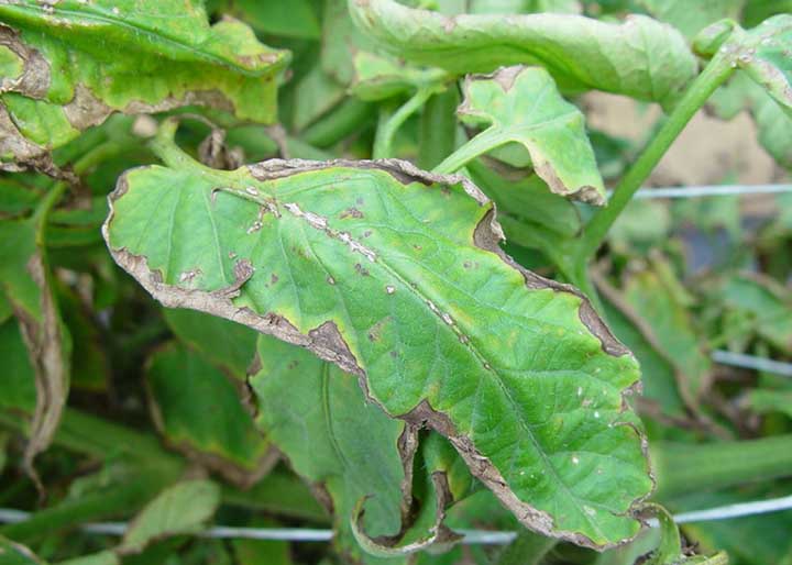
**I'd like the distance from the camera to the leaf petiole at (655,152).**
Around 241 mm.

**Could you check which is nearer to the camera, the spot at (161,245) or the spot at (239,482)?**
Going with the spot at (161,245).

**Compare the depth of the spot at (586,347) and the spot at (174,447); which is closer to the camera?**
The spot at (586,347), I think.

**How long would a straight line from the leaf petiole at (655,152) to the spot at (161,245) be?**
~87 mm

